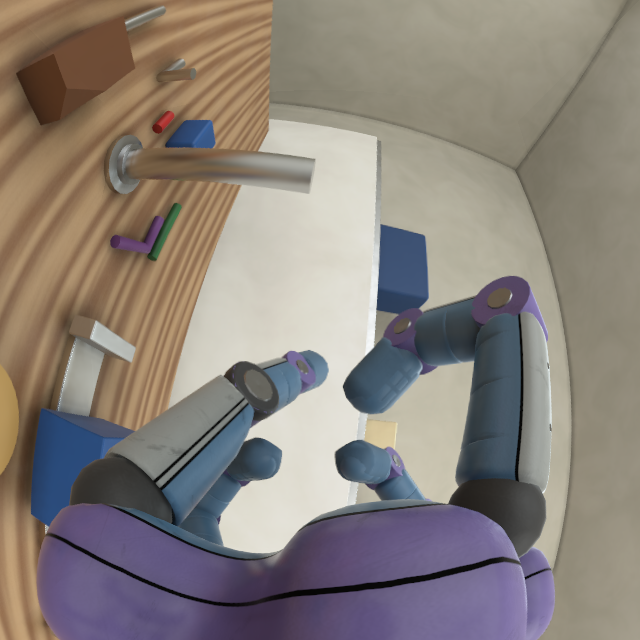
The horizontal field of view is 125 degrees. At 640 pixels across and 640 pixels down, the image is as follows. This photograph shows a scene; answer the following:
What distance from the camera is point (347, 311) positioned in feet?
3.164

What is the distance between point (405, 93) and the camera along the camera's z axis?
6.226 ft

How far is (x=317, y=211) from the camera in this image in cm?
111.0

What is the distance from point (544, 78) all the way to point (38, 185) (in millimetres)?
3050

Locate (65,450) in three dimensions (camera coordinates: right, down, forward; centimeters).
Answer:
(-21.4, 11.0, 16.2)

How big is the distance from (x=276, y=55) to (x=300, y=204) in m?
1.829

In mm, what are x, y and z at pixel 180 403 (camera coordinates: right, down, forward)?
(-39, 23, 73)

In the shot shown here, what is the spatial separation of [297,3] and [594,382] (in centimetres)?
334.0

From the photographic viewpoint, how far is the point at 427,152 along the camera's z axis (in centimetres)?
211.2

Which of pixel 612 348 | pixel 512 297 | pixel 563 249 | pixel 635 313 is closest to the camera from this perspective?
pixel 512 297

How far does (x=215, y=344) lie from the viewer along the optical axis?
2.855ft

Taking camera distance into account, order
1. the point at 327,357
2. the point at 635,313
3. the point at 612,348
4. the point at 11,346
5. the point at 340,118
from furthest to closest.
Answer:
the point at 340,118 → the point at 612,348 → the point at 635,313 → the point at 327,357 → the point at 11,346

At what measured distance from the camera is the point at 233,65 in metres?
0.414

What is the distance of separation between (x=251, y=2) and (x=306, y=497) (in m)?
1.244

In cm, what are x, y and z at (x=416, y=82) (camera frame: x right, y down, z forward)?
(80.0, -196.8, 177.3)

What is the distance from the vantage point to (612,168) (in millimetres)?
1086

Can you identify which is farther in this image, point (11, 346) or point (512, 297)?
point (11, 346)

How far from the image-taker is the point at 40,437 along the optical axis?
160mm

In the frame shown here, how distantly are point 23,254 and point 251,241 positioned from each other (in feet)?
2.980

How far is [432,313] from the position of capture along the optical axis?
10.1 centimetres

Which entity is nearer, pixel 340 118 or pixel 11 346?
pixel 11 346

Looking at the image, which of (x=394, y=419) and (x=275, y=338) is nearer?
(x=275, y=338)

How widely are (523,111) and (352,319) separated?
2.617 meters
